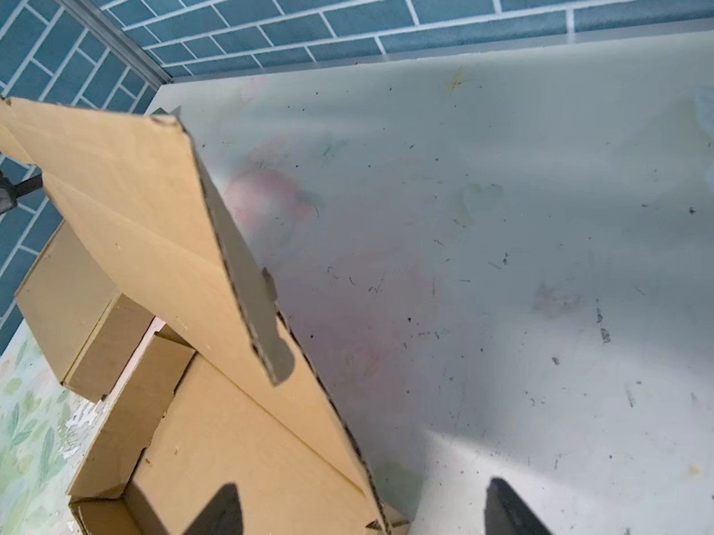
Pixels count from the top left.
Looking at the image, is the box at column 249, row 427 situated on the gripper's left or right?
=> Left
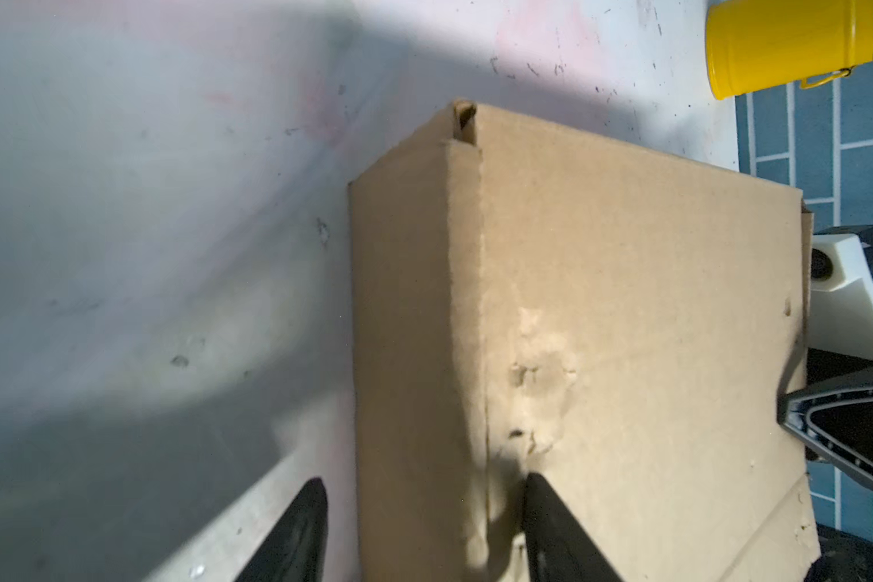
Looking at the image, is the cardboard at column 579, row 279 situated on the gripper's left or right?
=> Right
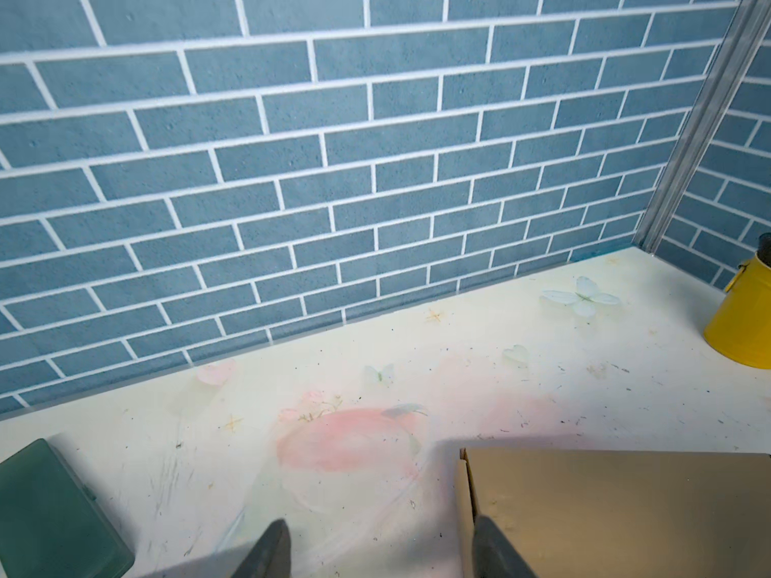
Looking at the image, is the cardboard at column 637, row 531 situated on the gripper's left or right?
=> Right
